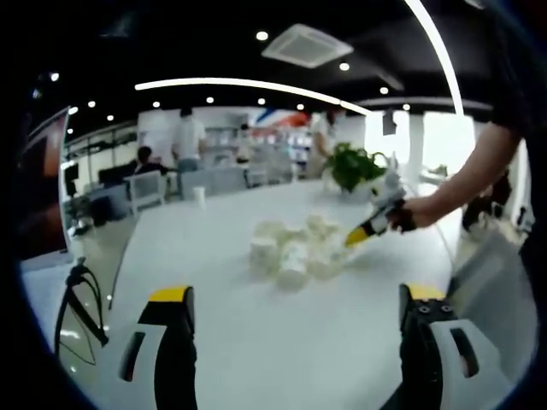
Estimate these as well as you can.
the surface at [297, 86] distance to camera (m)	3.96
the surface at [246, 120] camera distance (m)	4.77
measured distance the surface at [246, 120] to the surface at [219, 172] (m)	4.41
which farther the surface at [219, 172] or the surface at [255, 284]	surface at [219, 172]
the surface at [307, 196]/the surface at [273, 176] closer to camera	surface at [307, 196]
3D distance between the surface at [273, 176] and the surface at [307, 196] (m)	1.99
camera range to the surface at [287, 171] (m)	2.95
